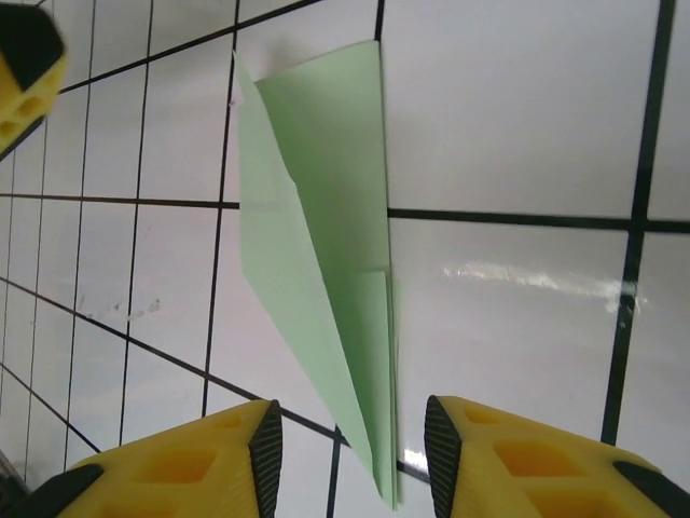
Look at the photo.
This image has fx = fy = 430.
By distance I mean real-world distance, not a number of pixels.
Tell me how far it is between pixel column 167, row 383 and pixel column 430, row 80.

about 0.24 meters

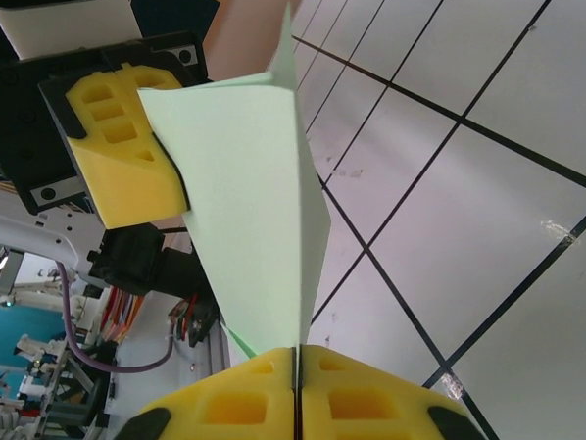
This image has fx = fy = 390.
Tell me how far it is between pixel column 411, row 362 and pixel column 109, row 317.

about 0.93 meters

